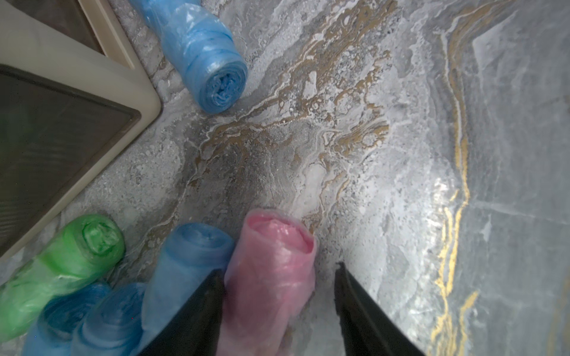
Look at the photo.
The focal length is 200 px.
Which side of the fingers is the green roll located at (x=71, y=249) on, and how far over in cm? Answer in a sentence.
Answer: I'd say 12.9 cm to the left.
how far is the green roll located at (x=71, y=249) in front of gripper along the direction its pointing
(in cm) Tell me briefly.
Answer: Approx. 2.6 cm.
